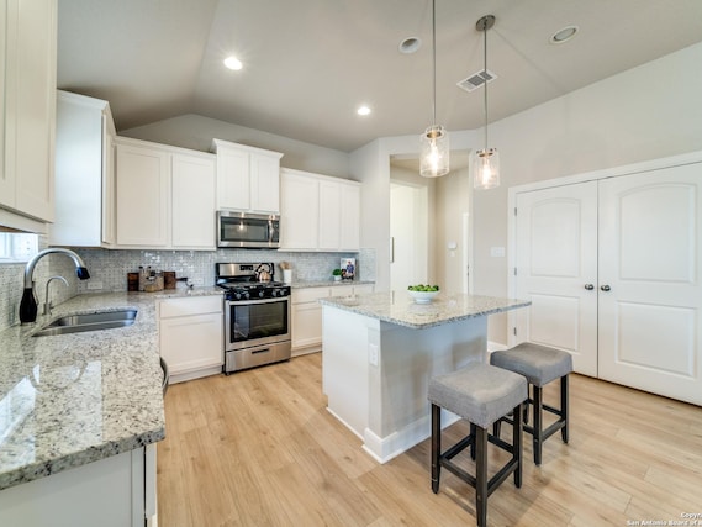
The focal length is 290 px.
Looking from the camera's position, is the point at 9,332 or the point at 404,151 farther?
the point at 404,151

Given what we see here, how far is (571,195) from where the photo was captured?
3.11 meters

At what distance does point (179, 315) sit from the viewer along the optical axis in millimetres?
2714

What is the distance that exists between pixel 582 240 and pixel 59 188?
15.0ft

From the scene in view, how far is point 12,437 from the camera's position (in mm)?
540

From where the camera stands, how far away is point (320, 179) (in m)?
4.00

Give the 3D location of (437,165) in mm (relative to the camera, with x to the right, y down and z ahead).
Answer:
(607, -694, 2090)

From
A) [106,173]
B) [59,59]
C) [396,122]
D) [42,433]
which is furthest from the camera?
[396,122]

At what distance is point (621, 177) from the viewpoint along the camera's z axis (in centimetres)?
282

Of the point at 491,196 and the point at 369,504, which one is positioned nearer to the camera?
the point at 369,504

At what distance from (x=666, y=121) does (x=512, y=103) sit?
4.09ft

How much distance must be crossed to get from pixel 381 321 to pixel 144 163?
279 centimetres

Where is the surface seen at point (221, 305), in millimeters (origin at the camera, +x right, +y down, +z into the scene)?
(-1356, 437, 2944)

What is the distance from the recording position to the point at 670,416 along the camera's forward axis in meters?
2.35

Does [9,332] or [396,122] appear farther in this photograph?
[396,122]

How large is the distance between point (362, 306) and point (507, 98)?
2837mm

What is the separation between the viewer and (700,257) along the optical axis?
2.48 metres

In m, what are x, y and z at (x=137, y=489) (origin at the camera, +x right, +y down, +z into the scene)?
(-0.47, 0.49, 0.61)

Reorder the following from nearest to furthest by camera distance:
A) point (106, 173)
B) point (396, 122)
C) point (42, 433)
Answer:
point (42, 433), point (106, 173), point (396, 122)

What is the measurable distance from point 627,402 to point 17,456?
366 cm

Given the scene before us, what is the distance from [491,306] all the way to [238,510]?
182 cm

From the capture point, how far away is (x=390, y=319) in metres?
1.53

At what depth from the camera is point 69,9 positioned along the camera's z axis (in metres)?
1.51
